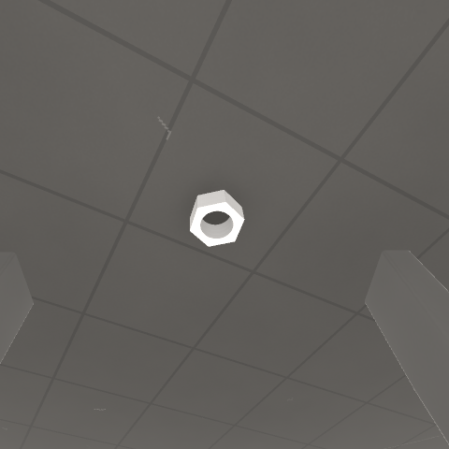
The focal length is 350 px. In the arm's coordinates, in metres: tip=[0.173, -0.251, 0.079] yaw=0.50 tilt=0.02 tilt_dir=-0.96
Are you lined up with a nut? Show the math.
Nut: at (216, 230)
Going straight down, the gripper lands at: (198, 231)
Error right in the picture ≈ 0.006 m
Error up in the picture ≈ 0.002 m
Picture right, in the arm's axes = (cos(yaw), sin(yaw)) = (cos(0.50), sin(0.50)) = (0.878, 0.479)
Picture up, in the arm's axes = (-sin(yaw), cos(yaw)) = (-0.479, 0.878)
Move = error right × picture right + error up × picture up = 0.006 × (0.878, 0.479) + 0.002 × (-0.479, 0.878) = (0.004, 0.005) m
Goal = tip + move = (0.173, -0.251) + (0.004, 0.005) = (0.177, -0.246) m
Distance to move = √(0.004² + 0.005²) = 0.006 m
Lined up (within 0.02 m)? 0.006 < 0.02, so yes
